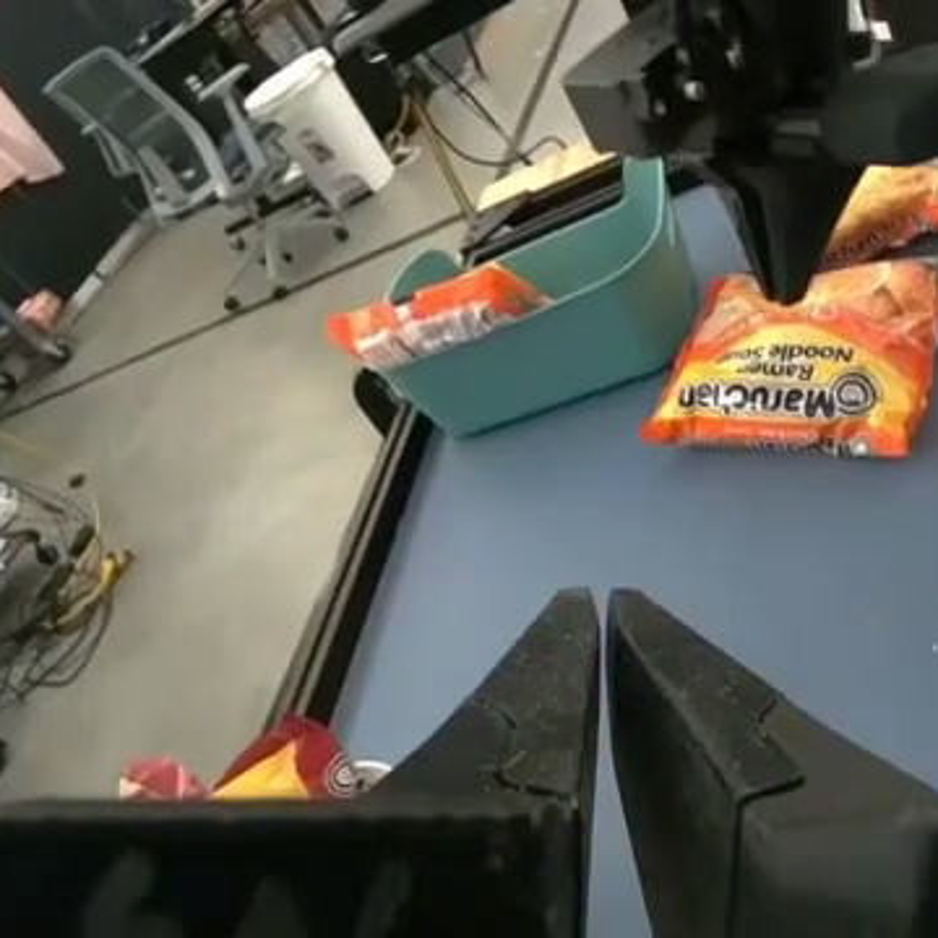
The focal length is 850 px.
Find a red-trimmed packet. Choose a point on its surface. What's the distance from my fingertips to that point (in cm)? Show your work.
Where the fingertips would meet: pixel (601, 624), depth ≈ 11.0 cm
Red-trimmed packet: pixel (392, 334), depth ≈ 48.0 cm
Ahead = object depth - fingertip depth = 48.0 - 11.0 = 37.0 cm
Right of the fingertips ≈ -8.5 cm
Down from the fingertips ≈ -10.0 cm
Total distance = √(ahead² + right² + down²) = √(37.0² + (-8.5)² + (-10.0)²) = 39.3 cm
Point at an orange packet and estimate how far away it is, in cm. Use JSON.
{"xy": [803, 376], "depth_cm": 38.2}
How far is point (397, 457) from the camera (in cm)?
56.4
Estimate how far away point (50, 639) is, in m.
2.619
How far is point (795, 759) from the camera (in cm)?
6.3
